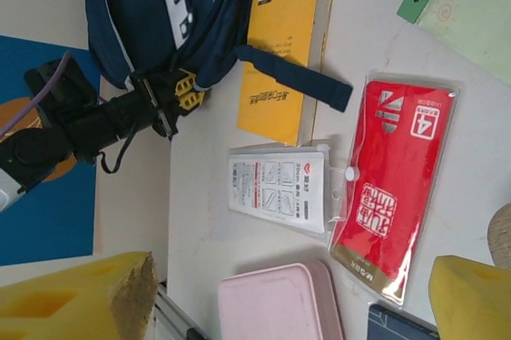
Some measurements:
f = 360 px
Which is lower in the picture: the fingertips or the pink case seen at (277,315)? the pink case seen at (277,315)
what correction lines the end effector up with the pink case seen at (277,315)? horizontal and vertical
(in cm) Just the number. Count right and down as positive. -1.4, +24.1
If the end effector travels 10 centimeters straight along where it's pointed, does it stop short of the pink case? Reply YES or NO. YES
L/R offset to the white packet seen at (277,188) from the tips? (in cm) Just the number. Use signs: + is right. -1.7
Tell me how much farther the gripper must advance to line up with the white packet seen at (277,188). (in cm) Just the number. 26.3
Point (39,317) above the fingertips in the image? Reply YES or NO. NO
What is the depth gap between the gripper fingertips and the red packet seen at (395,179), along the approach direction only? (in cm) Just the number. 16.1
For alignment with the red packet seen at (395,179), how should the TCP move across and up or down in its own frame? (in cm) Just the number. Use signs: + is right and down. +7.8, +7.4
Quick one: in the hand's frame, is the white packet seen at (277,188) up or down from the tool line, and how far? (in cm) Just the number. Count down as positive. +15.2
